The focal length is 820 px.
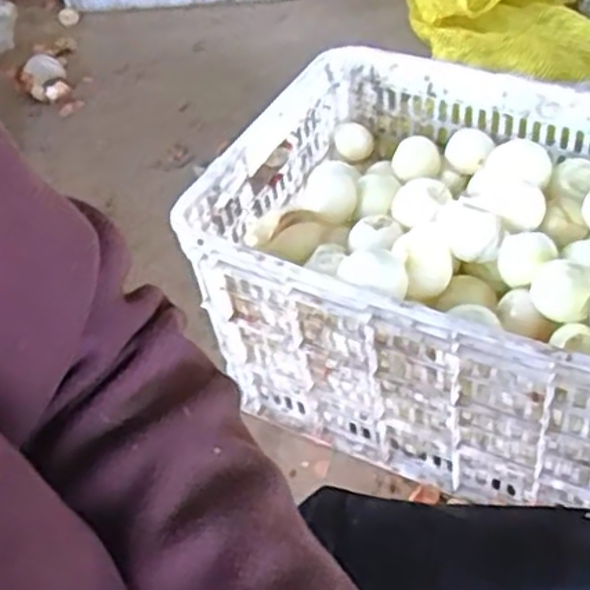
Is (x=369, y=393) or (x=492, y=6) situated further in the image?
(x=492, y=6)

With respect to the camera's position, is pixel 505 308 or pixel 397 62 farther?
pixel 397 62

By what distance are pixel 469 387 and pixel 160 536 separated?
1.636ft

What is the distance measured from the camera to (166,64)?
1.597m

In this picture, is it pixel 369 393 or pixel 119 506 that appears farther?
pixel 369 393

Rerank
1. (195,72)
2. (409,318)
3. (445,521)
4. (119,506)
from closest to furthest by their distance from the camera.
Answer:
(119,506), (445,521), (409,318), (195,72)

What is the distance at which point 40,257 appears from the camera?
0.248m

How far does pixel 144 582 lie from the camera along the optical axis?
255mm

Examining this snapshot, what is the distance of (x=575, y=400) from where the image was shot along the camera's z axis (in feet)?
2.145

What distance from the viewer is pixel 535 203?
31.69 inches

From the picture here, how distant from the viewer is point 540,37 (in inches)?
51.07

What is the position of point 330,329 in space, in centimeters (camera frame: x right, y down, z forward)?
(3.4, 3.2, 77.2)

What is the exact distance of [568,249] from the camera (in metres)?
0.744

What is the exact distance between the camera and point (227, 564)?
0.247 meters

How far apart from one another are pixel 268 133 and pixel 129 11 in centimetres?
95.2

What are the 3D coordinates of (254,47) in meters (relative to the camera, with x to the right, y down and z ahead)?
(-0.076, -0.473, 1.562)

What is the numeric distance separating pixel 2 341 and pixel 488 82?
74.6cm

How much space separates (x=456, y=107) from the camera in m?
0.927

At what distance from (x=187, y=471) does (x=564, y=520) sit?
185mm

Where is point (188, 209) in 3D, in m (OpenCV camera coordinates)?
(-0.102, -0.083, 0.802)

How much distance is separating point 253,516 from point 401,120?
80.1cm

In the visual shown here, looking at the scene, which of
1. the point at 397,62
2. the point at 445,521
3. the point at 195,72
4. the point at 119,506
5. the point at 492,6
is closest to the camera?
the point at 119,506

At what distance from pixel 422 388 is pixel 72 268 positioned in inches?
21.26
